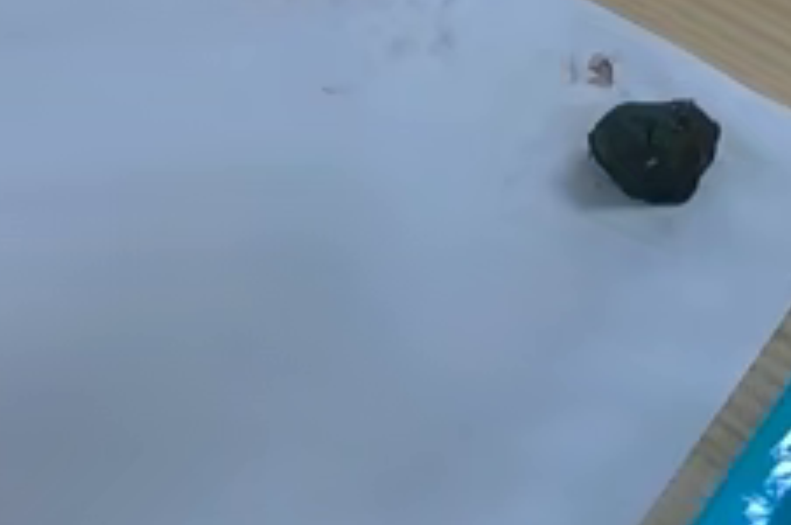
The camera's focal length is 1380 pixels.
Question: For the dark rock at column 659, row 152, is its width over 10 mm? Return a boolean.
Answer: true

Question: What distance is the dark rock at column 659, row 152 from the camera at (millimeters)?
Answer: 319 mm

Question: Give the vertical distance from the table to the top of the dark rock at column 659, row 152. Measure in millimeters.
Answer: 19 mm

